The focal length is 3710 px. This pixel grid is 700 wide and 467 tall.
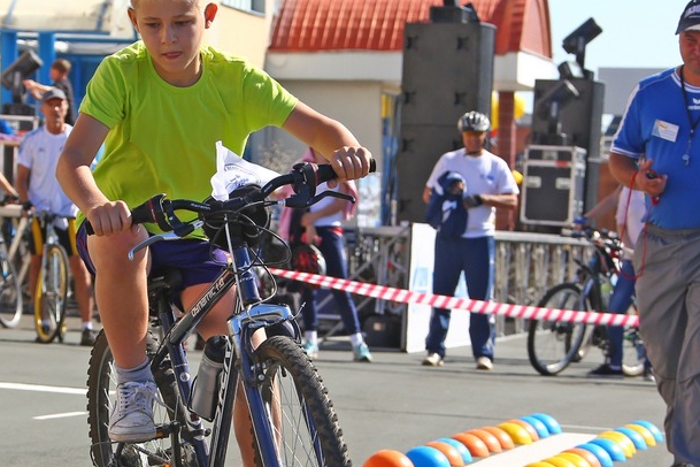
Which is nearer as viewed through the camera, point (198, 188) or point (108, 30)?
point (198, 188)

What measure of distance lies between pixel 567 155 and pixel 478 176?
73.8 feet

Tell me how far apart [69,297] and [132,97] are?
993 inches

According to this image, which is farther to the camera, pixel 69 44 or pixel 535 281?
pixel 69 44

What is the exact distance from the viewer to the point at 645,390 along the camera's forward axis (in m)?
28.7

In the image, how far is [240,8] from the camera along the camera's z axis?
74071 millimetres

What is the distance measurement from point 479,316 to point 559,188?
852 inches

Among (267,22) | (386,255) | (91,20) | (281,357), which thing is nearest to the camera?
(281,357)

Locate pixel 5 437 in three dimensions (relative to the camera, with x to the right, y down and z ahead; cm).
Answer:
(-173, 102, 1856)

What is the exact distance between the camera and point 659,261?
16.3 metres

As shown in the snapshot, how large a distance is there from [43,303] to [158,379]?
2028 cm

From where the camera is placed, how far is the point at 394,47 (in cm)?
7321

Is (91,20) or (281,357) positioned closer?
(281,357)

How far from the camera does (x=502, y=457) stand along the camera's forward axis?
18994 millimetres

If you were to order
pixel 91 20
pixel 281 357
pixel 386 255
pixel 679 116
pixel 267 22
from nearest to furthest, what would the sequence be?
pixel 281 357 → pixel 679 116 → pixel 386 255 → pixel 91 20 → pixel 267 22

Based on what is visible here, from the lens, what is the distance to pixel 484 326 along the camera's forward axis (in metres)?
31.6

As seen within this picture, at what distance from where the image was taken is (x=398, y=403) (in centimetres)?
2400

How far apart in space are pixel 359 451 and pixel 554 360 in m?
13.4

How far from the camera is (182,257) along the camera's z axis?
10517 millimetres

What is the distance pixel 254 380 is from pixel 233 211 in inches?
17.6

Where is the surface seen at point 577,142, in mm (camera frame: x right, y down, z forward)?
(3586, -1439, 58495)

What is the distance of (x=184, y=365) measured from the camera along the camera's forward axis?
10.4 meters

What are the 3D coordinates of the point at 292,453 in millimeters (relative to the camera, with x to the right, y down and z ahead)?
(-144, 553, 9309)
